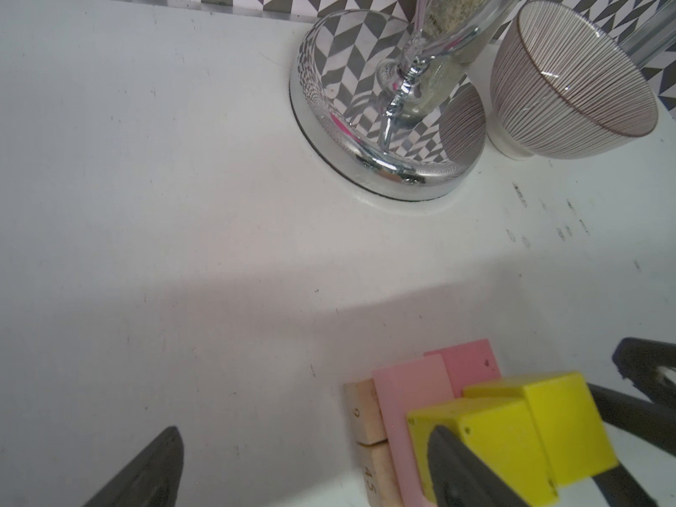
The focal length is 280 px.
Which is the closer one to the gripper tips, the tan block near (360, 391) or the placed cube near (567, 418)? the tan block
